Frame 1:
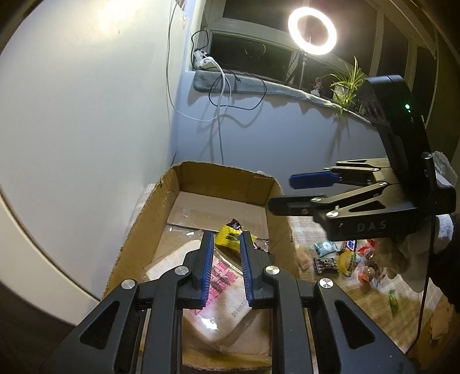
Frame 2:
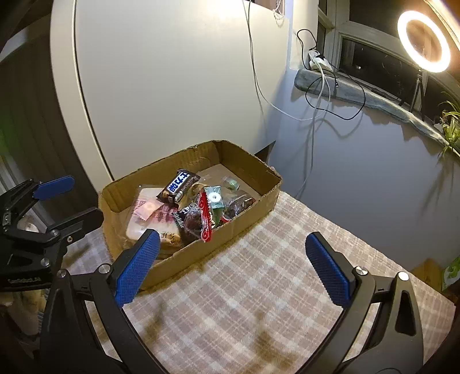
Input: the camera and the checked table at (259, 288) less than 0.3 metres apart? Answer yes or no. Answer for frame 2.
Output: Yes
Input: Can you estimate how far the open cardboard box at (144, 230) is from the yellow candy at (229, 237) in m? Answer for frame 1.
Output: Around 0.101 metres
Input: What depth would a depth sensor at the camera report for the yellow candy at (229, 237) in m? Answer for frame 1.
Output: Around 0.206 metres
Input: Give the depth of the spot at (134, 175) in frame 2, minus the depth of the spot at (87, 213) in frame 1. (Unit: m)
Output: 0.136 metres
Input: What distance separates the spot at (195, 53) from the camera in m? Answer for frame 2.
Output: Around 0.281 metres
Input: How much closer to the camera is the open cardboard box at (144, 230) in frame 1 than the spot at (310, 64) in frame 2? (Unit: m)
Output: 0.365 metres
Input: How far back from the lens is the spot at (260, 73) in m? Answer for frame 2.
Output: Around 0.454 metres
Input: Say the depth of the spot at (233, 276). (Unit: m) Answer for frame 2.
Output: Around 0.212 metres
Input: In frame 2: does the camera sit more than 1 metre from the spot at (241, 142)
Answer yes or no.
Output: No
